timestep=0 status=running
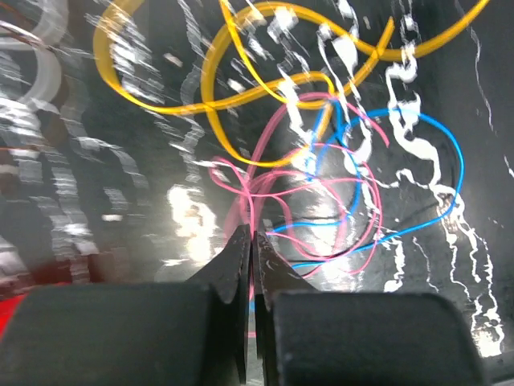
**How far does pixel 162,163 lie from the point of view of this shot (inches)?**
9.0 inches.

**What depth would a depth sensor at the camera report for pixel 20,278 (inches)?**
9.7 inches.

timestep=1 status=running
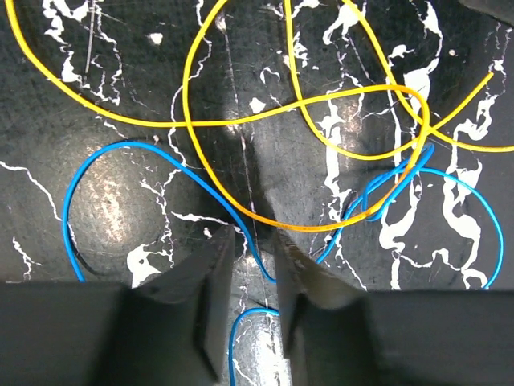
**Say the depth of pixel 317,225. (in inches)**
6.3 inches.

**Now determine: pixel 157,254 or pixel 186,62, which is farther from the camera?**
Pixel 157,254.

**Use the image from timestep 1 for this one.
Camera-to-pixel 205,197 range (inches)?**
5.7 inches.

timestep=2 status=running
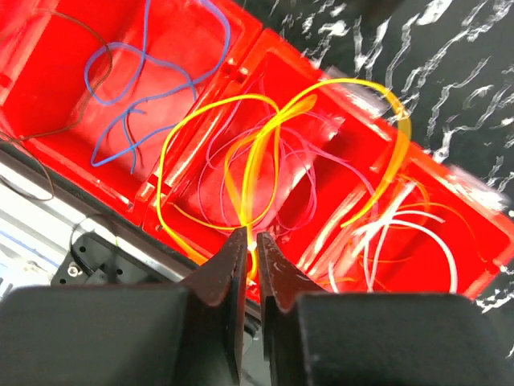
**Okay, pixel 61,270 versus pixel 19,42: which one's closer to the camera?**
Pixel 19,42.

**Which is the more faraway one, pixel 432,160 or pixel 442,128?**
Pixel 442,128.

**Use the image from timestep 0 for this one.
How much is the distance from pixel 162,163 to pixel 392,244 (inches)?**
7.1 inches.

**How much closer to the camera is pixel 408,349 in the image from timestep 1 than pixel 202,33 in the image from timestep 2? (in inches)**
9.2 inches.

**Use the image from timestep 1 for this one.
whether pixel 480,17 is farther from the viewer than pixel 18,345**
Yep.

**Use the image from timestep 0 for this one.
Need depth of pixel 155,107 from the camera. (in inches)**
8.8 inches.

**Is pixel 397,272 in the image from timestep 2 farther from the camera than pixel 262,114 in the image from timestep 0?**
Yep.

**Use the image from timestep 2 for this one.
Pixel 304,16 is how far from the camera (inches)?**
10.5 inches.

